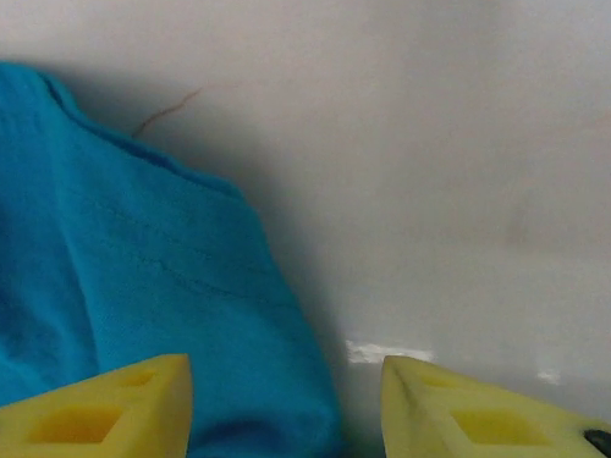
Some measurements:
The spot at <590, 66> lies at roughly 9.1 cm from the camera.
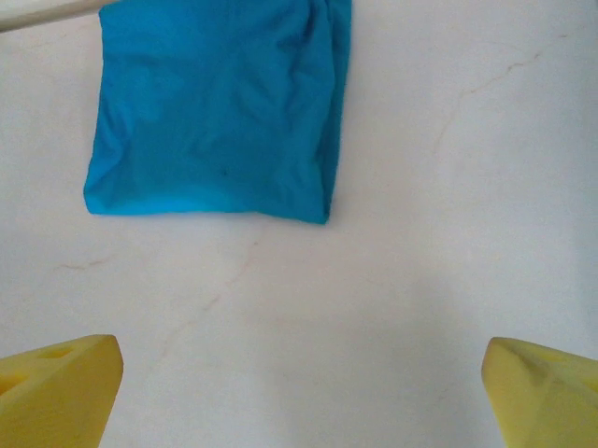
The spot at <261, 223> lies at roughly 30.0 cm from the camera.
